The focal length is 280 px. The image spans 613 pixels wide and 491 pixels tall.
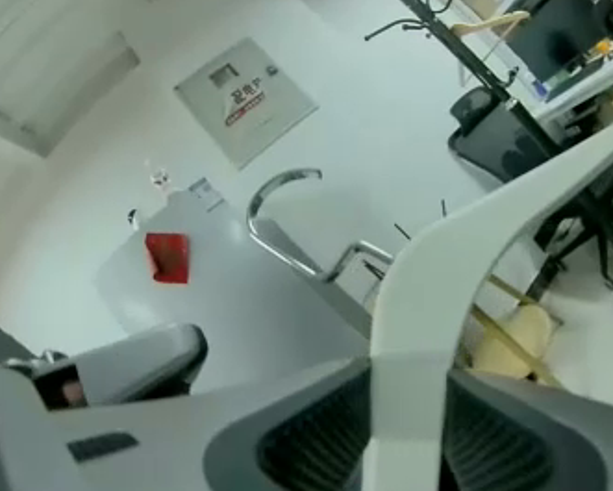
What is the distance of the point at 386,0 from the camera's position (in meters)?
1.560

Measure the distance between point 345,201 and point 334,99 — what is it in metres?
0.526

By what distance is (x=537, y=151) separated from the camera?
107.6 cm

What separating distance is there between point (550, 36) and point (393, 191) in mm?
1353

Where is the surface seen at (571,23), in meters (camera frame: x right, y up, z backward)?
(1.300, 1.202, -0.752)

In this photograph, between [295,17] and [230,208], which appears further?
[295,17]

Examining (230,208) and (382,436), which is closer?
(382,436)

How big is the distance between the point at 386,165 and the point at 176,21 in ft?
4.889

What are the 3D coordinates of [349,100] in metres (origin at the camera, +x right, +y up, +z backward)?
(0.180, 0.720, -1.293)

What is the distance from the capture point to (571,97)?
32.79 inches

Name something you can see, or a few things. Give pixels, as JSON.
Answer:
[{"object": "clothes hanger", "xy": [415, 301]}, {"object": "bright metal hook", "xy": [252, 214]}]

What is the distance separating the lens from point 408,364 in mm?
104

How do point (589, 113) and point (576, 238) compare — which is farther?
point (576, 238)

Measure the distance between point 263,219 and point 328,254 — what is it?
1.064ft

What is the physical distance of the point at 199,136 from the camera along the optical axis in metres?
1.328

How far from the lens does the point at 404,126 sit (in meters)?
1.275

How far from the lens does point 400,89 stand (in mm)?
1291

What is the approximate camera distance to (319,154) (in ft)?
4.211
